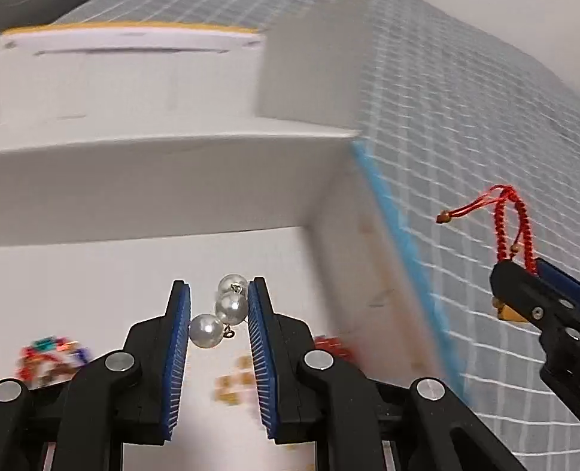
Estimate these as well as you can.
Q1. Nearer to camera: the point at (4, 377), or the point at (43, 119)?
A1. The point at (4, 377)

Q2. How far do you reckon the white box seen at (130, 196) is from the point at (15, 103)? Round it.
A2. 10 in

Q3. Estimate depth: the white box seen at (130, 196). Round it.
A3. 10 in

Q4. When you look at this picture and think about how far things are from the camera, which would you say is nearer, the point at (304, 385) or the point at (254, 386)?
A4. The point at (304, 385)

Q5. Depth to the point at (289, 117), please. Round it.
A5. 15 in

Q6. If I'm looking through this camera, how far away is the point at (473, 279)? Round it.
A6. 16 in

